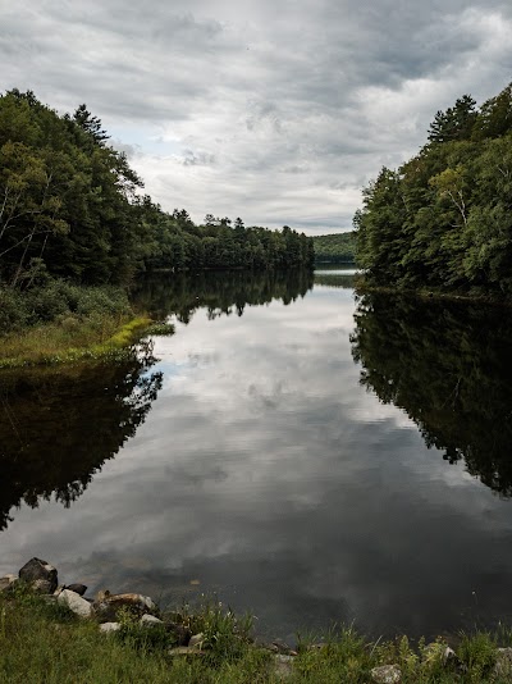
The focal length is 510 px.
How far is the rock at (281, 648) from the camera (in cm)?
766.0
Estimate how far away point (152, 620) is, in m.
7.520
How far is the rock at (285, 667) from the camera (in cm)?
683.6
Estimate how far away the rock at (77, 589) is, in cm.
928.9
